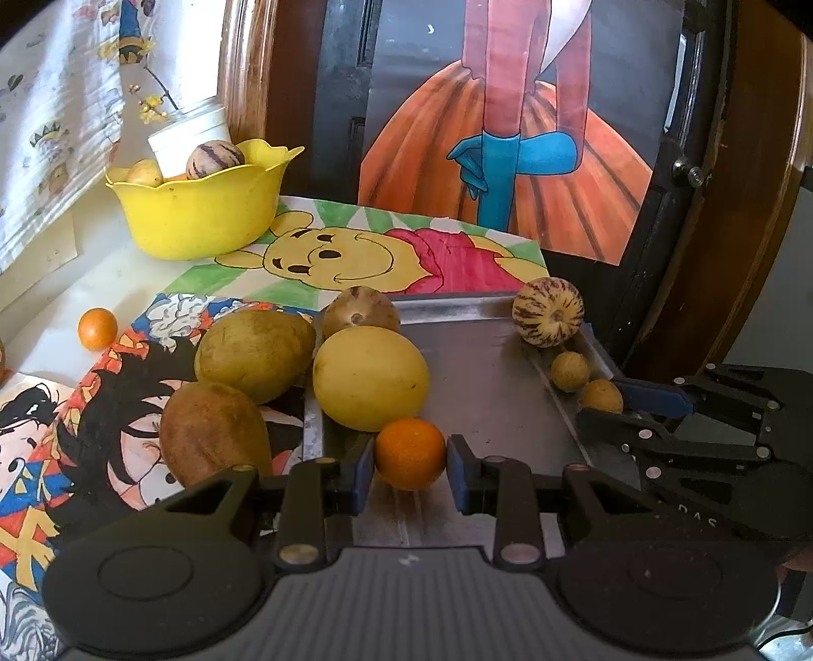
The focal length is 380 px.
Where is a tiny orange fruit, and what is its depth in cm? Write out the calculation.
Pixel: (410, 448)
Endpoints: (410, 418), (410, 490)
Size in pixels = 490 - 418 = 72 px
True size ≈ 2.8 cm
Distance = focal length * true size / size in pixels = 380 * 2.8 / 72 = 14.8 cm
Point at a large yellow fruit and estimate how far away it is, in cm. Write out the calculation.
Pixel: (371, 375)
Endpoints: (313, 378), (429, 378)
Size in pixels = 429 - 313 = 116 px
True size ≈ 5.8 cm
Distance = focal length * true size / size in pixels = 380 * 5.8 / 116 = 19.0 cm
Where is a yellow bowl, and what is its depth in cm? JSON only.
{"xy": [216, 214], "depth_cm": 29.1}
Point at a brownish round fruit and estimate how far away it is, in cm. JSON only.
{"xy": [599, 393], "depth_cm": 19.6}
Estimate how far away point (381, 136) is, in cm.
61.0
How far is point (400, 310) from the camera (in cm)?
28.2
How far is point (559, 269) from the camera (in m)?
0.774
